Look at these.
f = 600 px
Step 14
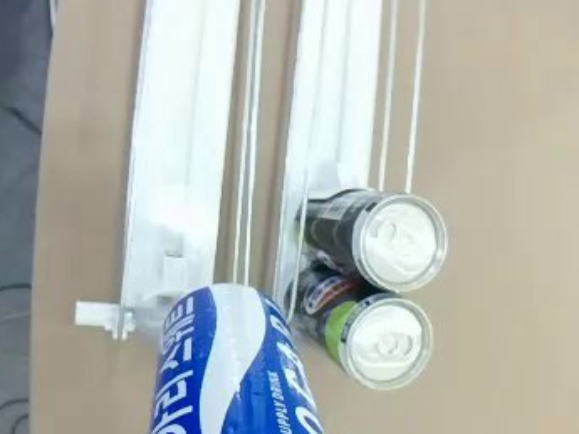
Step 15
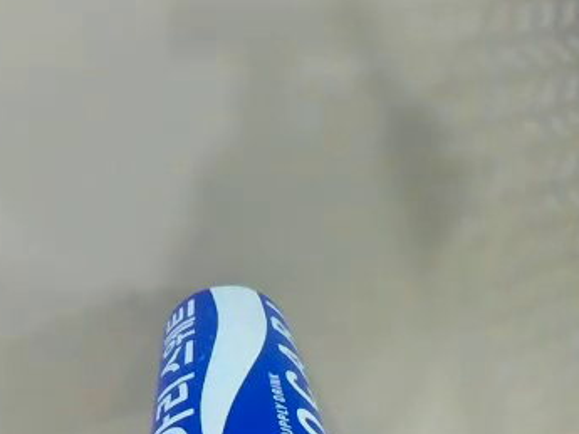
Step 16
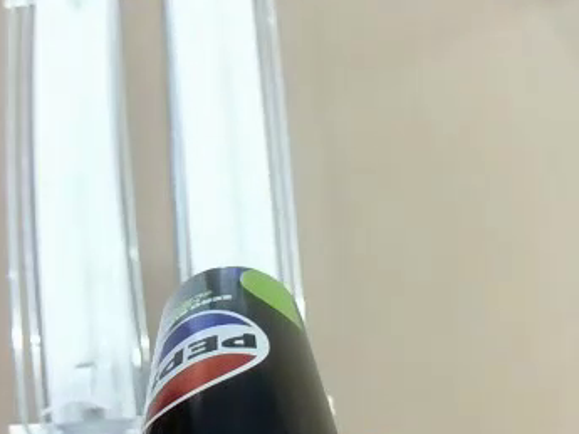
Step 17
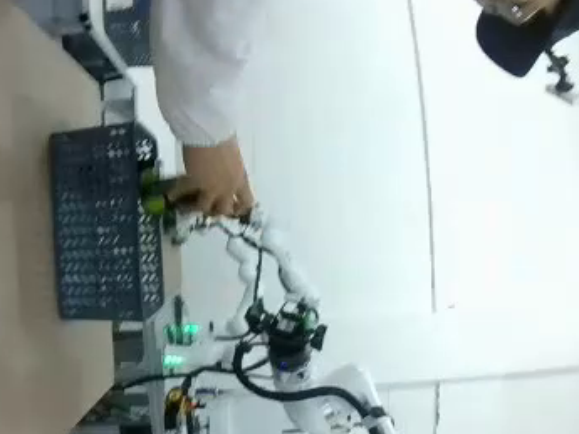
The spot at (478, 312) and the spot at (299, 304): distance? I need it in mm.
roughly 3593 millimeters

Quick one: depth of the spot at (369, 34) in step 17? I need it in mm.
roughly 4515 millimeters

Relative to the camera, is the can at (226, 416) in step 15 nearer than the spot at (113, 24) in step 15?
yep

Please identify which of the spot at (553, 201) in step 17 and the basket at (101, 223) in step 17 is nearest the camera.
the basket at (101, 223) in step 17

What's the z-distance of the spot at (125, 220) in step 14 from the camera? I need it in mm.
roughly 436 millimeters

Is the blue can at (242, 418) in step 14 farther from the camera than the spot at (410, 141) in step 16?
nope

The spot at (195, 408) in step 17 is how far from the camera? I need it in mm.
roughly 2973 millimeters

